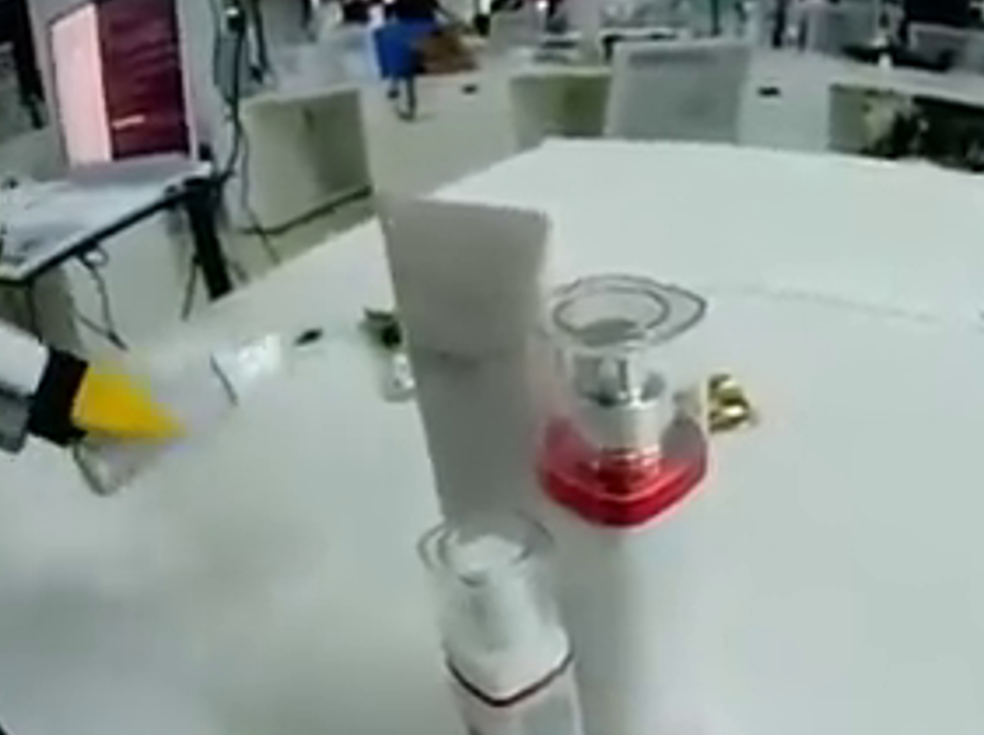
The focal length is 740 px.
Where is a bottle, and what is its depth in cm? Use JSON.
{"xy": [506, 645], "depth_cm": 17.7}
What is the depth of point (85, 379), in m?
0.28
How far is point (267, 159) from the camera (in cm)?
354.4
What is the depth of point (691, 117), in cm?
187.4
